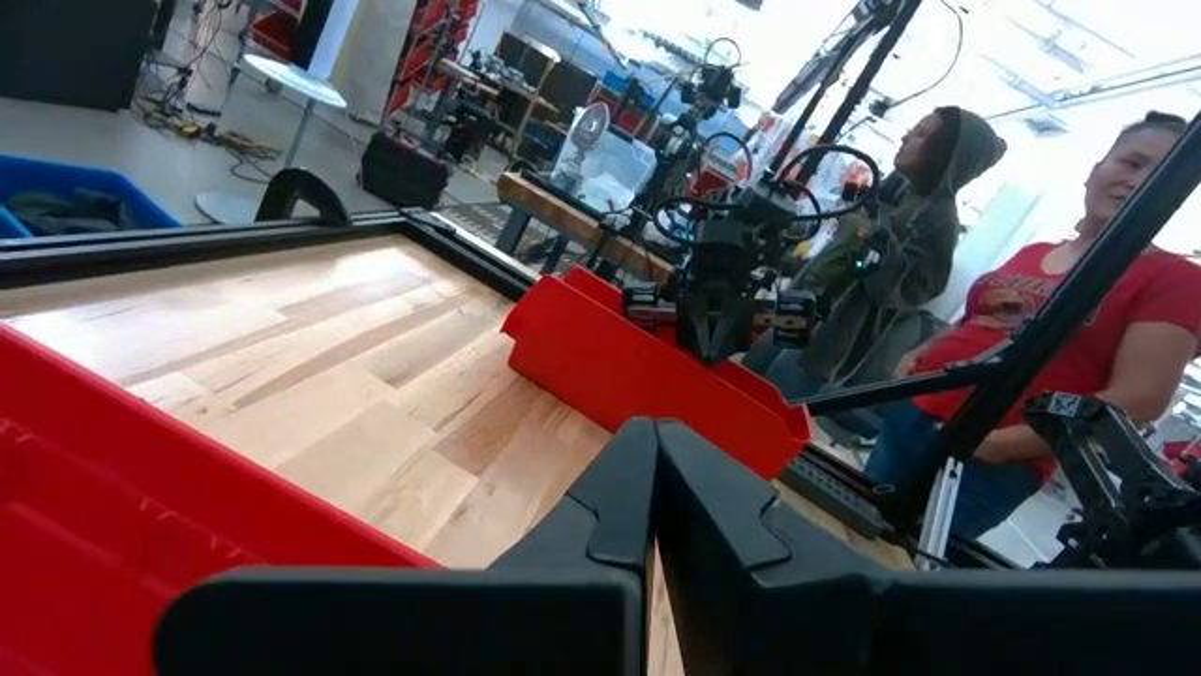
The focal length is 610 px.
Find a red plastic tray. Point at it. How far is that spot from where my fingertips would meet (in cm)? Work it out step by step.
Where the fingertips would meet: at (660, 449), depth ≈ 11.0 cm
Red plastic tray: at (614, 368), depth ≈ 55.8 cm
Forward = object depth - fingertip depth = 55.8 - 11.0 = 44.8 cm
Right of the fingertips ≈ -0.1 cm
Down from the fingertips ≈ 0.5 cm
Distance = √(forward² + right² + down²) = √(44.8² + (-0.1)² + 0.5²) = 44.8 cm
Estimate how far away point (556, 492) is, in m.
0.45
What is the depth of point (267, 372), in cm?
39.8
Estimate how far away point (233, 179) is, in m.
3.10
